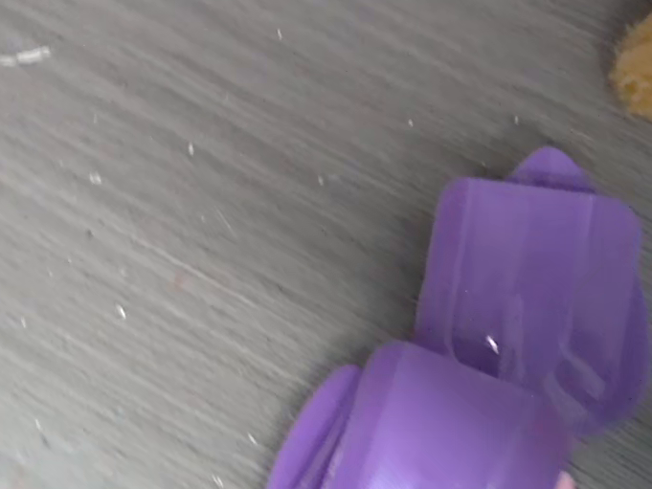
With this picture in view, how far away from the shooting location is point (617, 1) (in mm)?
323

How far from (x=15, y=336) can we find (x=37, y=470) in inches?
1.95

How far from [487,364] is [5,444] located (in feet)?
0.610

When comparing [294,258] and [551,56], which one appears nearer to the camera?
[294,258]

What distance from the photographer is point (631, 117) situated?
0.316 m

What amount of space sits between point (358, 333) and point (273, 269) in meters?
0.041

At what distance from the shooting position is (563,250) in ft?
0.865

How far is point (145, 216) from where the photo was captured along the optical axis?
0.851 ft

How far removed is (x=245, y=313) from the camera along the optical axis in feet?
0.868

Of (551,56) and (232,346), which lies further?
(551,56)

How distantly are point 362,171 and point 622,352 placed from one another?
108 millimetres

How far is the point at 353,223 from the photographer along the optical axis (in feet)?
0.921

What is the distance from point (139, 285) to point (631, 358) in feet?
0.591

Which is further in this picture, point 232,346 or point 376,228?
point 376,228

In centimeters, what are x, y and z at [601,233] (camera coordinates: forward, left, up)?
(26.6, -9.1, 0.5)

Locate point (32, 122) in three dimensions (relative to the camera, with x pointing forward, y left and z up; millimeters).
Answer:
(252, 126, 49)

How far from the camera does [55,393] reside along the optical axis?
0.792 ft

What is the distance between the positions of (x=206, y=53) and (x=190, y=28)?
0.043ft

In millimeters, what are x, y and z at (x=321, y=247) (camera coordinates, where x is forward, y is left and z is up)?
(276, 5, -1)

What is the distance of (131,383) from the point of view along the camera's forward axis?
24.9 centimetres

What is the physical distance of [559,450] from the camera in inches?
10.10
